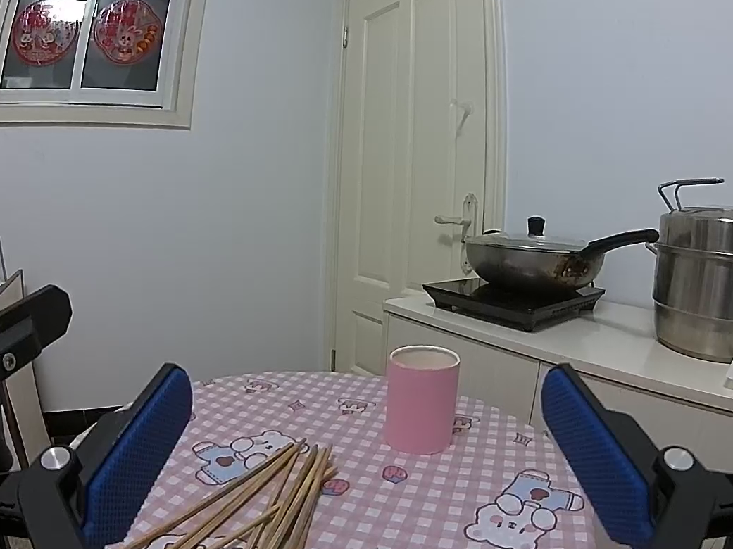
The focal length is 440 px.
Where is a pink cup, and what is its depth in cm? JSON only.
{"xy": [423, 374], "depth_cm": 43.6}
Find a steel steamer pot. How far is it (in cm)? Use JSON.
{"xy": [728, 267], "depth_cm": 48.5}
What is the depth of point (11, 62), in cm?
124.0
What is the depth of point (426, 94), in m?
1.499
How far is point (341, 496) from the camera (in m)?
0.363
